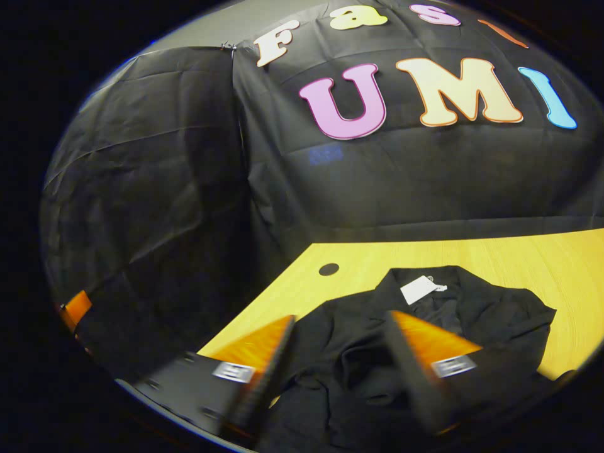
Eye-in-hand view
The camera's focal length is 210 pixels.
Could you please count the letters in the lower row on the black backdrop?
There are three letters in the lower row.
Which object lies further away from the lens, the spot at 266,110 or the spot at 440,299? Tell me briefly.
The more distant is the spot at 266,110.
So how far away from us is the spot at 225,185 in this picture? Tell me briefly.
Estimated at 33.5 inches.
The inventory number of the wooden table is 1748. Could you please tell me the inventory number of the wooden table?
The inventory number of the wooden table is 1748.
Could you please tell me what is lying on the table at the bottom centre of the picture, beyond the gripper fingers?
A black jacket
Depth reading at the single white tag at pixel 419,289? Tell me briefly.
It's roughly 12.5 inches from the lens.
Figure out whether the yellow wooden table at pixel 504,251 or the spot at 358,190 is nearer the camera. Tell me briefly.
The yellow wooden table at pixel 504,251 is closest.
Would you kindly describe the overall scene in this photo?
A wide-angle camera looks past a gripper with orange fingers towards a light wooden surface with a dark piece of clothing on it. Behind it hangs black fabric decorated with colourful cut-out letters. The edges of the round view fade to black.
